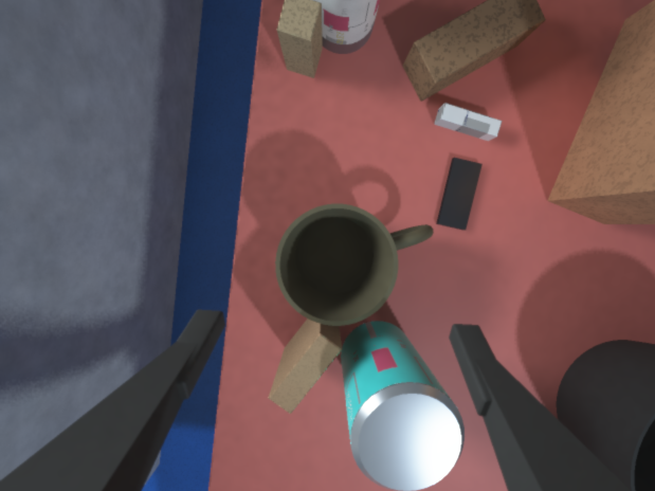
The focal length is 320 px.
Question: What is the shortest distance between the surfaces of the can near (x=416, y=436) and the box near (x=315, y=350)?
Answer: About 2.0 cm.

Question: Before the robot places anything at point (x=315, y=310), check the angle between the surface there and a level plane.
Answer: About 86 deg.

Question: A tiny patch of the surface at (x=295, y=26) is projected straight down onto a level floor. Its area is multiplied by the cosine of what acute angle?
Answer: About 0 deg.

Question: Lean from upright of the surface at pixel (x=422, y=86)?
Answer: About 0 deg.

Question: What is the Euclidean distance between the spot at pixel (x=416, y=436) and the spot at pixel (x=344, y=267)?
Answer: About 14.5 cm.

